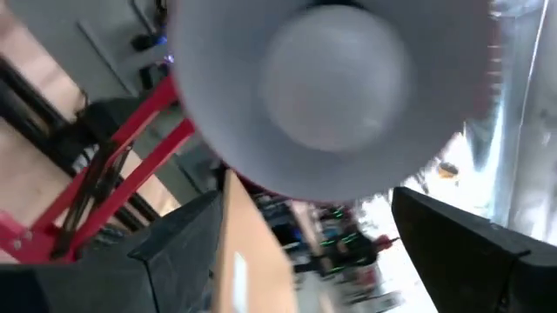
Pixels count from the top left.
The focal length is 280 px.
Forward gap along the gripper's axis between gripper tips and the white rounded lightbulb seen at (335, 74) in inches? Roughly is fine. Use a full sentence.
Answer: The axial distance from the jaws to the white rounded lightbulb seen at (335, 74) is 2 inches.
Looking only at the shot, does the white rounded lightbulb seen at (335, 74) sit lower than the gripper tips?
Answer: No.
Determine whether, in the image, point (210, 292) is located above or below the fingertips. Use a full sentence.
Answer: Point (210, 292) appears below the fingertips in the image.
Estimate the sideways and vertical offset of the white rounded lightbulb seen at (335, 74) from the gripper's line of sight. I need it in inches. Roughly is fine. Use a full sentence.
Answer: Relative to where the gripper currently aims, the white rounded lightbulb seen at (335, 74) lies 1 inch to the right and 2 inches up.
